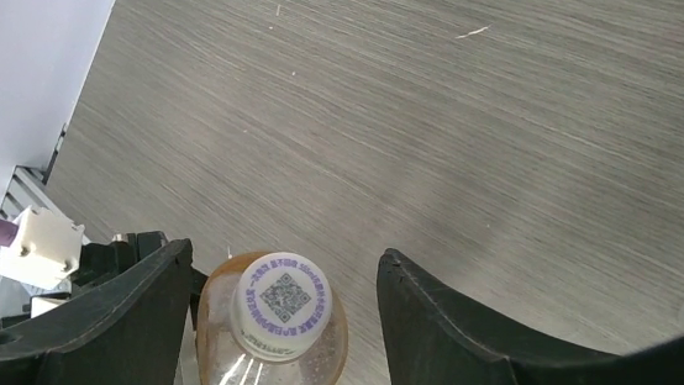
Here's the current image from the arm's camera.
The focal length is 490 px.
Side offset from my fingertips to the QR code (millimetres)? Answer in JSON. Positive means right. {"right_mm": 1}
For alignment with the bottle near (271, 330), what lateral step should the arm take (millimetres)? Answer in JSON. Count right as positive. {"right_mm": -3}
